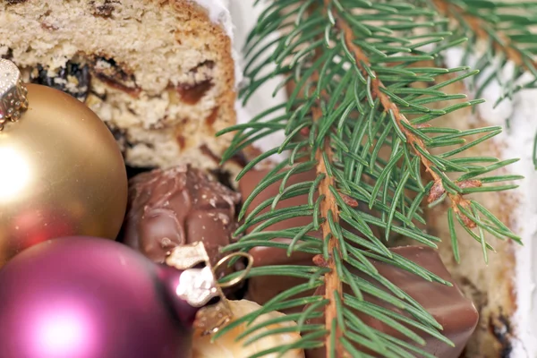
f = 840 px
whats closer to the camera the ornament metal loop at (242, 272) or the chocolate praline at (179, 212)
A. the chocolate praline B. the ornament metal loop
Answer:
B
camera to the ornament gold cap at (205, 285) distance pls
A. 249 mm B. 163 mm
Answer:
B
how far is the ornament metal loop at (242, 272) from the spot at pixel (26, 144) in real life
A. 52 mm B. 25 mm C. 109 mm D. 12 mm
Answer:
A
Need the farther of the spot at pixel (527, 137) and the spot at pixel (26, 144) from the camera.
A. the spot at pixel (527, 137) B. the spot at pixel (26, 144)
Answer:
A
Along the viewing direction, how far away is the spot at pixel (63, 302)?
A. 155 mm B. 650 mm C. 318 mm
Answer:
A
